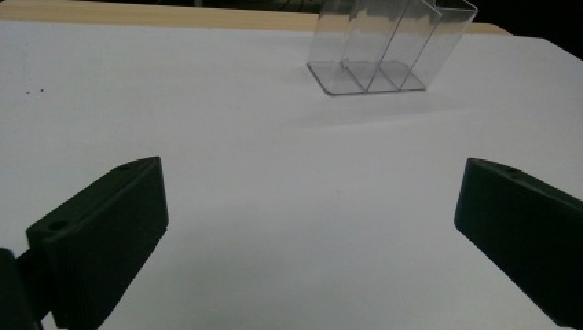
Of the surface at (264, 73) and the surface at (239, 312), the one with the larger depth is the surface at (264, 73).
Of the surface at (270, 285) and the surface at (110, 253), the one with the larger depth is the surface at (270, 285).
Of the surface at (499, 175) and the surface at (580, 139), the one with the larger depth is the surface at (580, 139).
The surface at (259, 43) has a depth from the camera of 323 millimetres.
